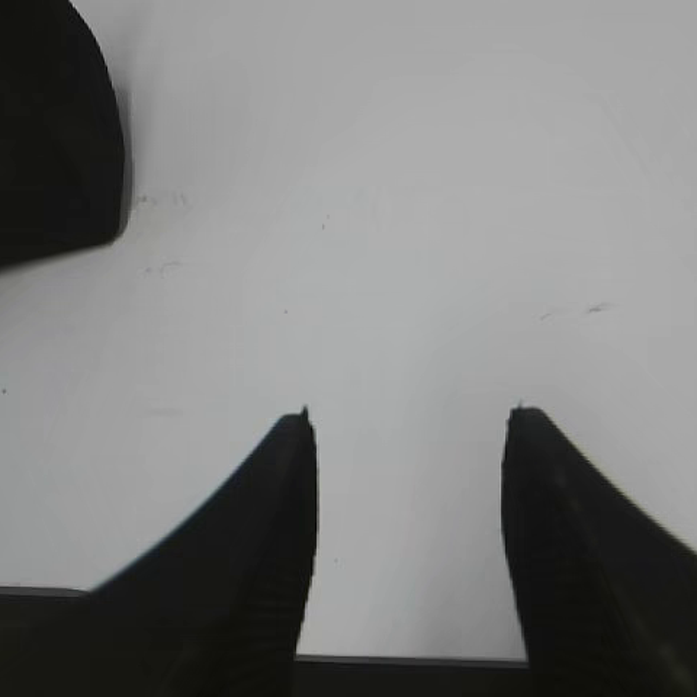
1. Gripper-to-bag at <23, 131> alignment offset, please.
To aim the arm at the bag at <23, 131>, jog it 0.186 metres to the left and 0.012 metres up.
